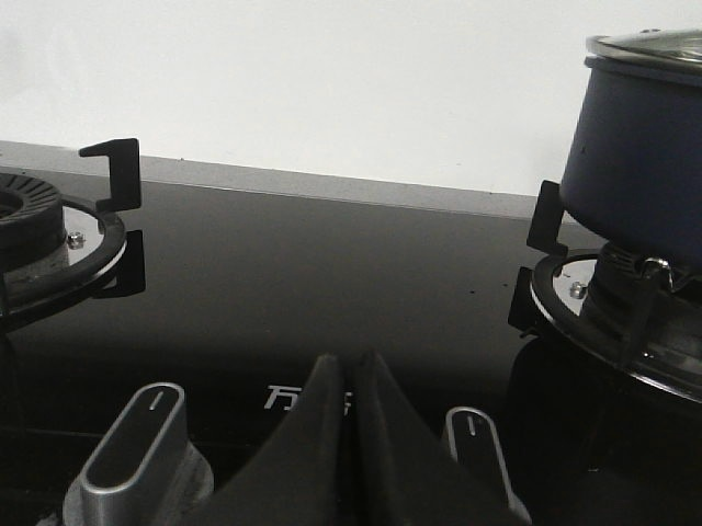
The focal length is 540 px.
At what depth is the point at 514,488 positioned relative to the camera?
8.10 inches

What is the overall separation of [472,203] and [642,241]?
26.3 centimetres

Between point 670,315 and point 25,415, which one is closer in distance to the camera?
point 25,415

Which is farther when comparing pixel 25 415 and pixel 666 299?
pixel 666 299

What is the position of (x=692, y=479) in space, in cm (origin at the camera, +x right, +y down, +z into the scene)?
(13.6, 9.5, 21.8)

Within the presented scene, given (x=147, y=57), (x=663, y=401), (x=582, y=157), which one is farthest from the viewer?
(x=147, y=57)

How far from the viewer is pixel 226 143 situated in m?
0.558

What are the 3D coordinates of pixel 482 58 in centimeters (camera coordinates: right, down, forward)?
(12.6, -17.6, 52.4)

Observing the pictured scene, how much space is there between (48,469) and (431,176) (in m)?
0.450

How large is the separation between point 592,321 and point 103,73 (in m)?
0.487

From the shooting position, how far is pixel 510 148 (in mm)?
558

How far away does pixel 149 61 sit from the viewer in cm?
52.6

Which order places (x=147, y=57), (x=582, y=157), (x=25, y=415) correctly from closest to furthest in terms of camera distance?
(x=25, y=415)
(x=582, y=157)
(x=147, y=57)

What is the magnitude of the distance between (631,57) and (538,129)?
11.90 inches

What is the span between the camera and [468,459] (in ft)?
0.355

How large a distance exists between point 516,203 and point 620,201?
0.865 feet

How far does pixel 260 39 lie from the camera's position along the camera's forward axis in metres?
0.517

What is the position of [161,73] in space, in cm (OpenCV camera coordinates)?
(-18.5, -16.3, 53.1)

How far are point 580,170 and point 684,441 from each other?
142mm

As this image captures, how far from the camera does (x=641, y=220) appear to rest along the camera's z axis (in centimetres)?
26.0

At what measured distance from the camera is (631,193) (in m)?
0.264

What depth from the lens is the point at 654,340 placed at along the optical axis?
0.908 ft

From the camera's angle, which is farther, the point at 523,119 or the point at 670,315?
the point at 523,119
